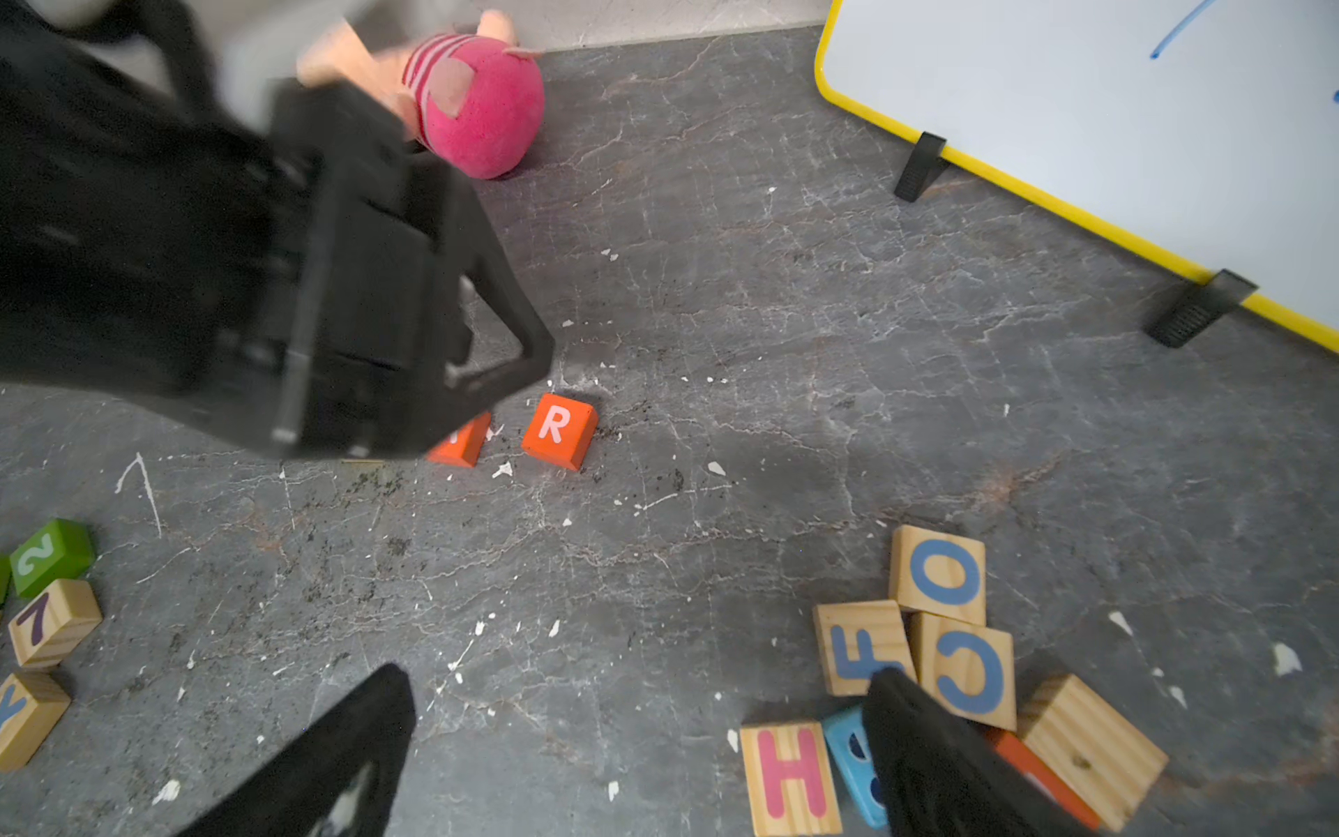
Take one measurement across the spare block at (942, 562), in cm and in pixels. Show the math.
Actual size ≈ 3.0 cm
Edges: (932, 613), (949, 534)
Size in the image = √((949 - 932)² + (613 - 534)²) = 81 px
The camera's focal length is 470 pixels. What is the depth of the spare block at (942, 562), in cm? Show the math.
Distance = focal length × actual size / size in the image = 470 × 3.0 / 81 = 17.4 cm
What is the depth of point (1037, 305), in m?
0.234
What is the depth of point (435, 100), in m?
0.289
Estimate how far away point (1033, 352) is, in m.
0.225
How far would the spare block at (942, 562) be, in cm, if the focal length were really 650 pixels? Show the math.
Distance = focal length × actual size / size in the image = 650 × 3.0 / 81 = 24.1 cm
